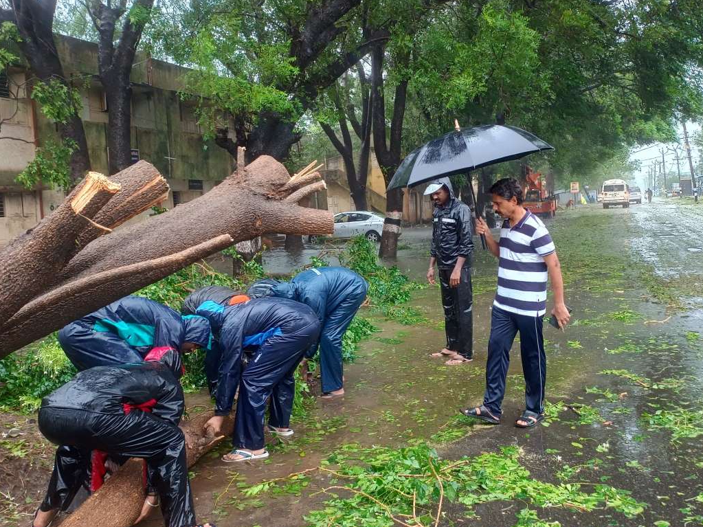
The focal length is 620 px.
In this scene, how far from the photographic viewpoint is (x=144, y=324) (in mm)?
4200

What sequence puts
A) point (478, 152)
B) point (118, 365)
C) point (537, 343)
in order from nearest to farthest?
point (118, 365), point (537, 343), point (478, 152)

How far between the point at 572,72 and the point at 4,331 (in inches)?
566

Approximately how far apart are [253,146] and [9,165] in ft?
21.8

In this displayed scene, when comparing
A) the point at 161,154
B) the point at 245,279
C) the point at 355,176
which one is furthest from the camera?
the point at 355,176

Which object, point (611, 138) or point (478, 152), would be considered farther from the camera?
point (611, 138)

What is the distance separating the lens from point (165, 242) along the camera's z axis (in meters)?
3.66

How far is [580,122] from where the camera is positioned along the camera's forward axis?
19.6 m

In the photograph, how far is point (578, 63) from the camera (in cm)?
1554

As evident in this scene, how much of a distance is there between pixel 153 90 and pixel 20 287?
52.4 ft

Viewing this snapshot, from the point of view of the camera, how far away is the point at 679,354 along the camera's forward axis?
6235mm

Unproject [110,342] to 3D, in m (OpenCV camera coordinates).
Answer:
(-1.58, 0.52, 4.07)

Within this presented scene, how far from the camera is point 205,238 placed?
3852 mm

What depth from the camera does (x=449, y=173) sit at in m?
5.49

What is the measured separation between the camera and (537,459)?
4.02m

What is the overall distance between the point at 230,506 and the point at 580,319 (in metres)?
6.01

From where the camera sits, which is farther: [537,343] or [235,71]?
[235,71]

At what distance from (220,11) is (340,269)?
8001 millimetres

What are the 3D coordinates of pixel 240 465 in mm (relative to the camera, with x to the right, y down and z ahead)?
(-777, 1412, 4300)

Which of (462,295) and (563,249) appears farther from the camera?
(563,249)

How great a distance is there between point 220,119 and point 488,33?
5564 millimetres

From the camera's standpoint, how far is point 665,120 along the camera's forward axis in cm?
2056

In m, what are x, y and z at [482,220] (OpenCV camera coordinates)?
(1.08, -0.35, 5.13)
